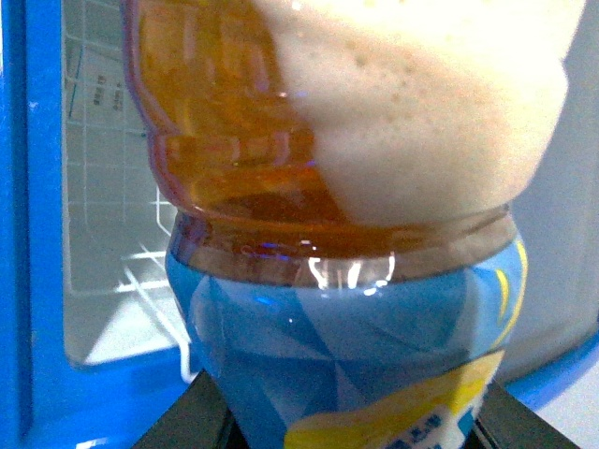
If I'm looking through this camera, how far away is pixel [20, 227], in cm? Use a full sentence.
The range from the camera to pixel [20, 227] is 14.5 cm.
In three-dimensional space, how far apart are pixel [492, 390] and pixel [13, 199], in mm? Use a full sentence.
Pixel [13, 199] lies at a distance from pixel [492, 390] of about 168 mm.
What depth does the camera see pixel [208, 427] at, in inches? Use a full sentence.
Looking through the camera, pixel [208, 427] is about 2.4 in away.
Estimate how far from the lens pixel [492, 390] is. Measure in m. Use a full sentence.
The range from the camera to pixel [492, 390] is 0.067 m.
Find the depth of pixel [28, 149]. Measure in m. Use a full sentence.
The camera is separated from pixel [28, 149] by 0.145 m.
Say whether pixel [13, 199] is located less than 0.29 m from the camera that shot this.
yes
